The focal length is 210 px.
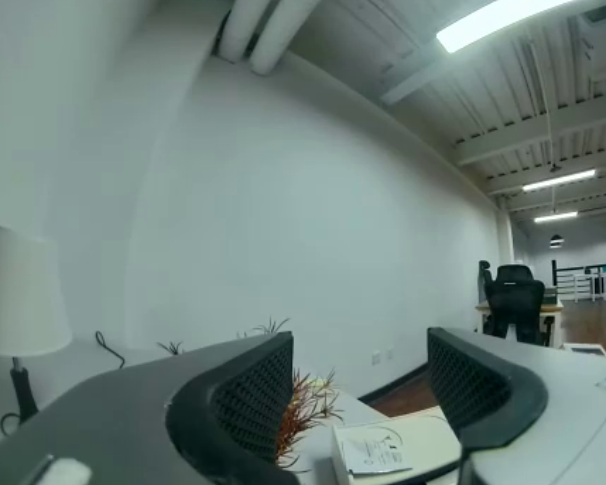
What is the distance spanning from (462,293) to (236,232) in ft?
8.767

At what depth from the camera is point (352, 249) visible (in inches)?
57.24

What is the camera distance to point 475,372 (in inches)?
2.38

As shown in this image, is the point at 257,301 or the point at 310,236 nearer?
the point at 257,301

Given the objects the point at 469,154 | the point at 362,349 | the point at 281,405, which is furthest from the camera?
the point at 469,154

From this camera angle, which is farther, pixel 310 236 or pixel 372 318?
pixel 372 318

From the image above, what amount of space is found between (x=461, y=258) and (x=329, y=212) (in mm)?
2034

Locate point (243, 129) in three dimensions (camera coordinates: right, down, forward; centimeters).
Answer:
(-36.7, -64.2, 115.2)

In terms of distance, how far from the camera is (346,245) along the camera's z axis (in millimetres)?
1436

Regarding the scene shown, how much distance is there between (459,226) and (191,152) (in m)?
2.880

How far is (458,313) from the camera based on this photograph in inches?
83.86

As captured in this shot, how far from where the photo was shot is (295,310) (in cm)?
124.2

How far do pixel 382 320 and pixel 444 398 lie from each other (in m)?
1.642

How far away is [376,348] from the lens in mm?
1497

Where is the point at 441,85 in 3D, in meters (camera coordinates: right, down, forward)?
(1.241, -1.485, 1.401)

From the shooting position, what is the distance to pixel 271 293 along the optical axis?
119.0cm

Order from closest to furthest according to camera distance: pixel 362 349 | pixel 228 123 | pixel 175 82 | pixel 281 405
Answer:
pixel 281 405
pixel 175 82
pixel 228 123
pixel 362 349

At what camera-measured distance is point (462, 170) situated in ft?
7.694

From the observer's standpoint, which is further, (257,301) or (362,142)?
(362,142)

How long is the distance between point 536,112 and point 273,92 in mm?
2763

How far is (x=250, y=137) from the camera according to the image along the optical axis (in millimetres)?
1171

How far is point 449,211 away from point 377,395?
212.0 cm

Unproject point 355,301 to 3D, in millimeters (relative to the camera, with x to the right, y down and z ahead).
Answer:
(351, 419, 1436)
